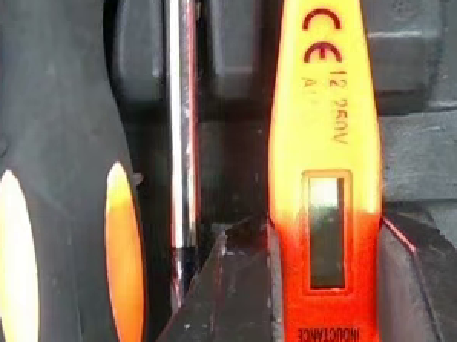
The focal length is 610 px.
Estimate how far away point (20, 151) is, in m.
0.09
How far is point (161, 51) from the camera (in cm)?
9.9
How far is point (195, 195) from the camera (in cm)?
9.8
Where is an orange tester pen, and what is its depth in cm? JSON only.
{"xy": [319, 213], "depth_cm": 9.0}
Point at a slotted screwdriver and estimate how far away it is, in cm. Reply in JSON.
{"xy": [59, 275], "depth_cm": 9.0}
